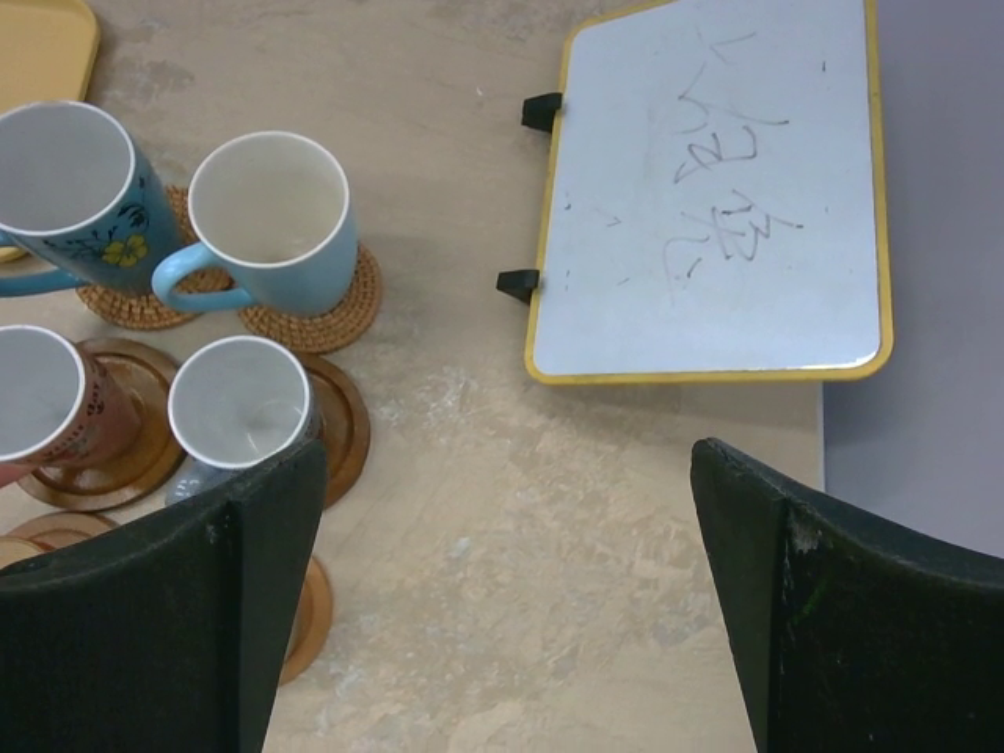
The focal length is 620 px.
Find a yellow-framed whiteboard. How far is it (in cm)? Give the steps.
Position in the image: (714, 189)
Edges: (546, 194), (885, 188)
Size in pixels = sqrt((885 - 546)^2 + (194 - 188)^2) = 339 px
True size: about 21.2 cm
Distance from the camera = focal length * true size / size in pixels = 620 * 21.2 / 339 = 38.8 cm
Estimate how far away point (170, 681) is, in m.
0.083
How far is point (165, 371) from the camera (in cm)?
39.2
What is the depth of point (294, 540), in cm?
12.8
